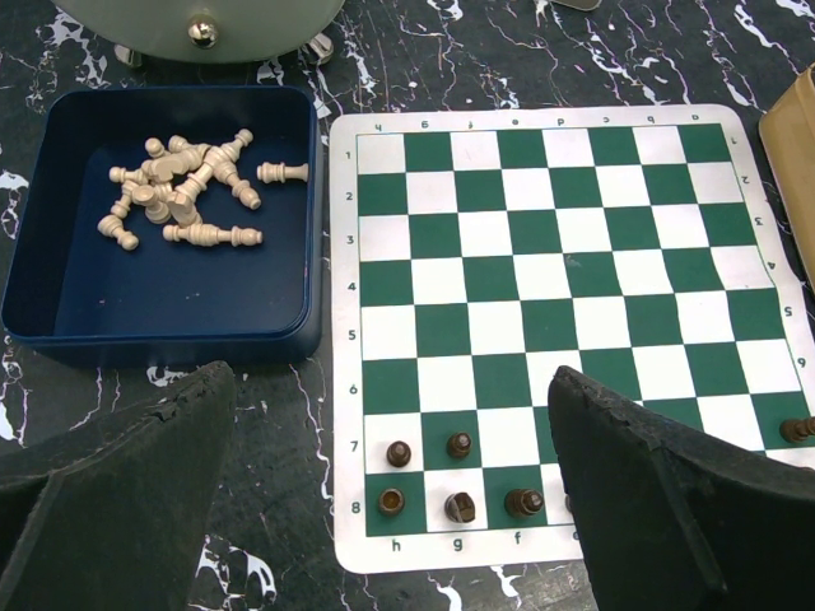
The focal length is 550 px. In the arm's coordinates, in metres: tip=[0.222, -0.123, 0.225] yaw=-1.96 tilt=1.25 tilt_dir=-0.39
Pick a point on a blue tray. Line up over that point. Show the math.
Blue tray: at (173, 302)
Where the gripper would land: (386, 459)
Error right in the picture: about -0.149 m
Error up in the picture: about 0.105 m
Picture right, in the arm's axes = (cos(yaw), sin(yaw)) = (cos(-1.96), sin(-1.96)) = (-0.379, -0.925)
Picture up, in the arm's axes = (-sin(yaw), cos(yaw)) = (0.925, -0.379)
Move = error right * picture right + error up * picture up = -0.149 * (-0.379, -0.925) + 0.105 * (0.925, -0.379) = (0.154, 0.098) m
New position = tip + move = (0.222, -0.123) + (0.154, 0.098) = (0.376, -0.025) m
Length of the move = sqrt(0.154^2 + 0.098^2) = 0.183 m
Lined up before the move (within 0.02 m)? 0.183 >= 0.02, so no
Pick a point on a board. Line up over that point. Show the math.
Board: at (557, 236)
Where the gripper would land: (386, 459)
Error right in the picture: about 0.123 m
Error up in the picture: about 0.161 m
Picture right, in the arm's axes = (cos(yaw), sin(yaw)) = (cos(-1.96), sin(-1.96)) = (-0.379, -0.925)
Picture up, in the arm's axes = (-sin(yaw), cos(yaw)) = (0.925, -0.379)
Move = error right * picture right + error up * picture up = 0.123 * (-0.379, -0.925) + 0.161 * (0.925, -0.379) = (0.102, -0.175) m
New position = tip + move = (0.222, -0.123) + (0.102, -0.175) = (0.324, -0.298) m
Length of the move = sqrt(0.102^2 + (-0.175)^2) = 0.203 m
Lined up before the move (within 0.02 m)? 0.203 >= 0.02, so no
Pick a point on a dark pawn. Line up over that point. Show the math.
Dark pawn: at (800, 427)
Where the gripper would land: (386, 459)
Error right in the picture: about 0.264 m
Error up in the picture: about 0.021 m
Picture right, in the arm's axes = (cos(yaw), sin(yaw)) = (cos(-1.96), sin(-1.96)) = (-0.379, -0.925)
Picture up, in the arm's axes = (-sin(yaw), cos(yaw)) = (0.925, -0.379)
Move = error right * picture right + error up * picture up = 0.264 * (-0.379, -0.925) + 0.021 * (0.925, -0.379) = (-0.081, -0.252) m
New position = tip + move = (0.222, -0.123) + (-0.081, -0.252) = (0.141, -0.375) m
Length of the move = sqrt((-0.081)^2 + (-0.252)^2) = 0.265 m
Lined up before the move (within 0.02 m)? 0.265 >= 0.02, so no
